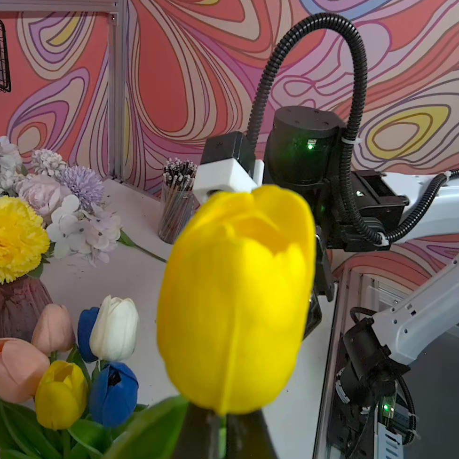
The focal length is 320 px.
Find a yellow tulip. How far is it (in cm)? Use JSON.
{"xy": [61, 396], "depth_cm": 20.1}
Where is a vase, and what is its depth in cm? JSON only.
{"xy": [17, 300], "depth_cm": 41.6}
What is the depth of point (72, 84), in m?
0.77
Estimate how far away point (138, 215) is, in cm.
85.1
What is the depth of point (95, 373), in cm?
25.1
